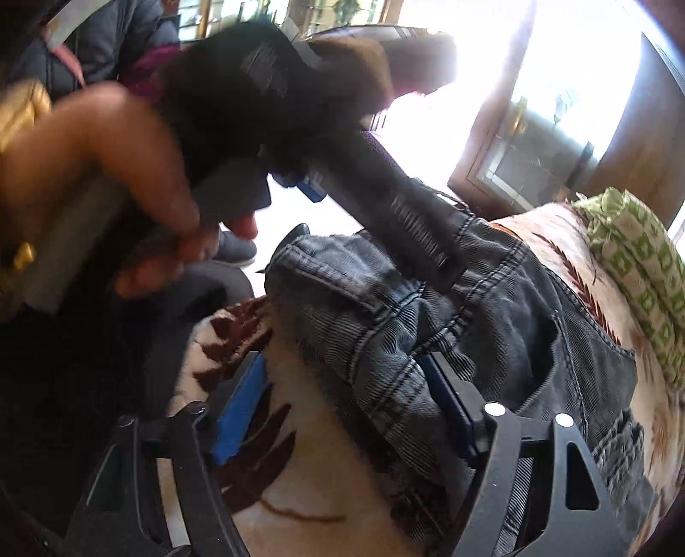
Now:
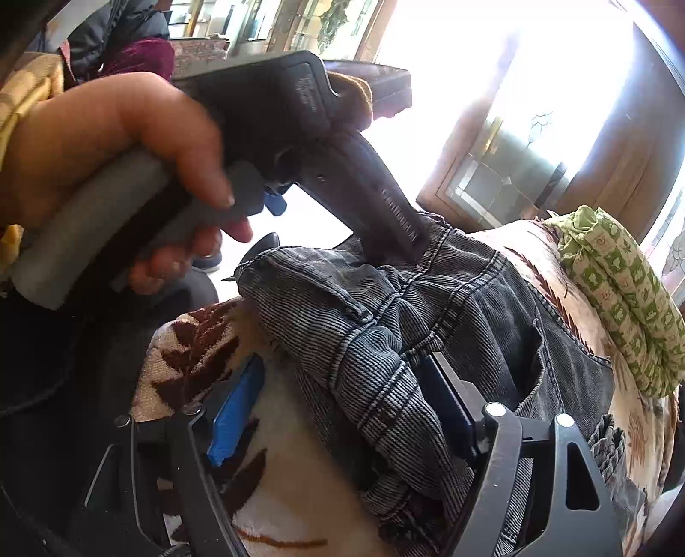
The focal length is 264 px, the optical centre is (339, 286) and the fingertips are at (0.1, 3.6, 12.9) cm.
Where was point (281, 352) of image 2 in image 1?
[307, 345]
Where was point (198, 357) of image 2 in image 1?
[235, 349]
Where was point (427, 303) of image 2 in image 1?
[444, 300]
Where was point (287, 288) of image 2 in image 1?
[305, 289]
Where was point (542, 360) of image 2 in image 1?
[557, 354]
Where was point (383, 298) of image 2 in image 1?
[402, 292]
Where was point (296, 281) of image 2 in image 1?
[312, 283]
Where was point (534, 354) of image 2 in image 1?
[549, 349]
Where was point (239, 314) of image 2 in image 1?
[271, 308]
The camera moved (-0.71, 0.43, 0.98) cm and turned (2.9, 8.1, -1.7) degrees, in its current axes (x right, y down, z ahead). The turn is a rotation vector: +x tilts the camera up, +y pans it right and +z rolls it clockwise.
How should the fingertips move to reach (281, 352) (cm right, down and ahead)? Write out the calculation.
Same point in image 1: (307, 345)
Lens distortion: too large to triangulate
Depth ≈ 12.4 cm
Right of the camera ≈ -2.9 cm
Down from the camera ≈ 3.2 cm
Offset = (right, down, depth) − fingertips = (-2.9, 3.2, 12.4) − (0.1, 3.6, 12.9) = (-3.0, -0.4, -0.5) cm
Between the fingers? maybe
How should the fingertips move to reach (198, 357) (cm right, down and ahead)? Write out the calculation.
Same point in image 1: (235, 349)
Lens distortion: too large to triangulate
Depth ≈ 11.5 cm
Right of the camera ≈ -7.1 cm
Down from the camera ≈ 3.6 cm
Offset = (right, down, depth) − fingertips = (-7.1, 3.6, 11.5) − (0.1, 3.6, 12.9) = (-7.2, 0.0, -1.4) cm
Between the fingers? no
